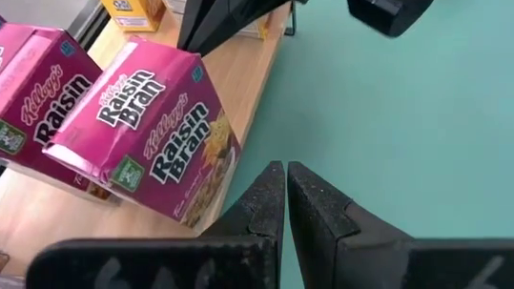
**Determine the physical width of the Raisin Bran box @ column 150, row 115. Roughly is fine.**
Probably around 7 cm.

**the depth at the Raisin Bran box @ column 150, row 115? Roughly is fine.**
About 14 cm from the camera.

